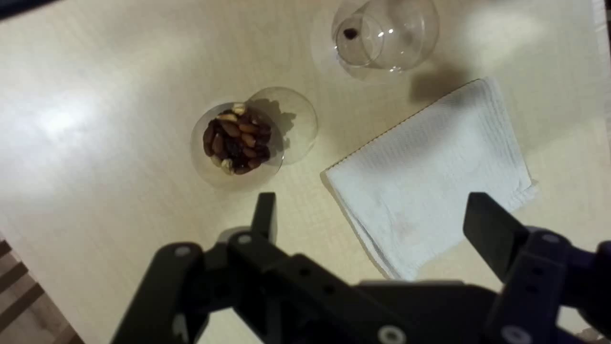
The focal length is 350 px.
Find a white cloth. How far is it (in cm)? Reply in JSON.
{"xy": [446, 155], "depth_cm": 42.8}
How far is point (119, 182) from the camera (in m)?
0.397
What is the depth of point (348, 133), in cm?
41.4
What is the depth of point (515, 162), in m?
0.445
